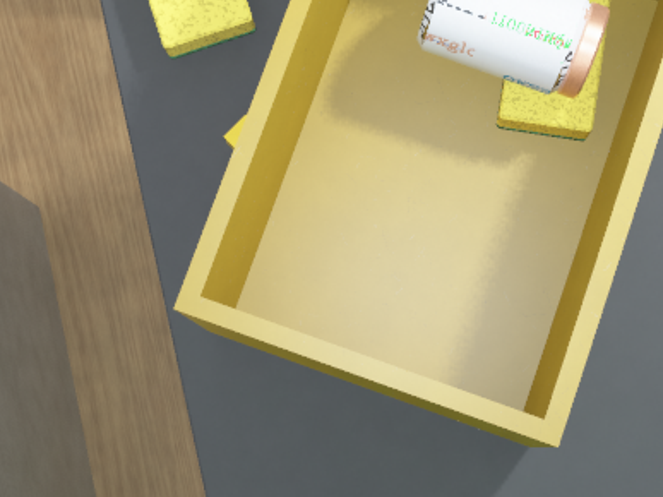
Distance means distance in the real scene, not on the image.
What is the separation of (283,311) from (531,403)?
0.204m

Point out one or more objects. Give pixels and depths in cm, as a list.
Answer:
- jar (513, 24): 92.1 cm

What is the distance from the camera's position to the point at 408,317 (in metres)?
1.006

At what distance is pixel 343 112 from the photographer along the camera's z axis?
3.387 ft

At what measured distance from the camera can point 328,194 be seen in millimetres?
1023

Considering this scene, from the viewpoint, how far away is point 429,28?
0.935m

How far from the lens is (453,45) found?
93.9cm

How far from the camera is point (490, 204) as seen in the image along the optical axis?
1.016 metres

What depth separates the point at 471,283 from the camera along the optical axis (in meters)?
1.008

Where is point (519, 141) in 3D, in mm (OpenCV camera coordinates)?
(148, -84, 1023)

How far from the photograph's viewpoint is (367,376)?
83.4 cm

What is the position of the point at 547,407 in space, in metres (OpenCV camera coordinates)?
(0.137, 0.101, 0.833)
